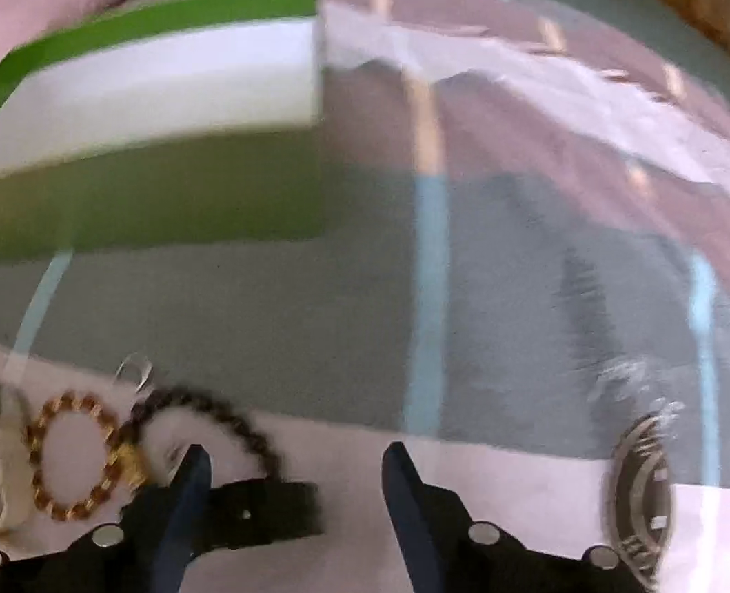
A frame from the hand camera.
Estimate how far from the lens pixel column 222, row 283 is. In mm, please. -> Maybe 200 mm.
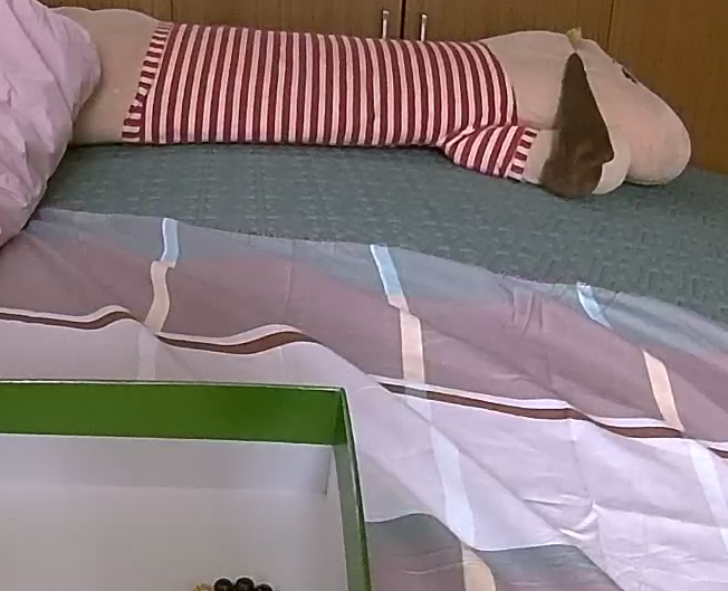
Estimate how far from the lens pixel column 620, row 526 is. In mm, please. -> Maybe 374 mm.
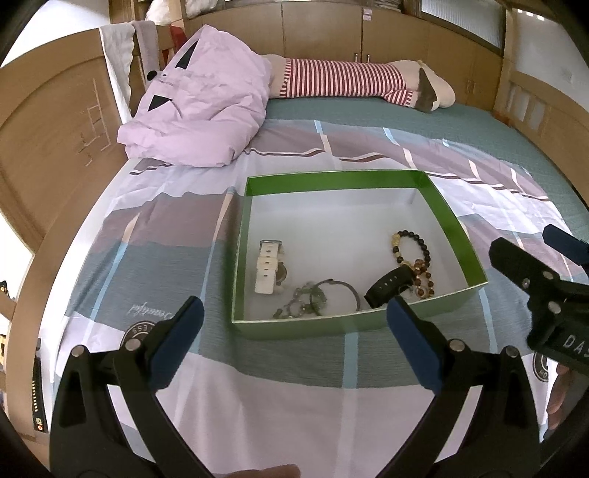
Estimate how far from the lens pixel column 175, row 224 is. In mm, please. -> Maybe 354 mm.
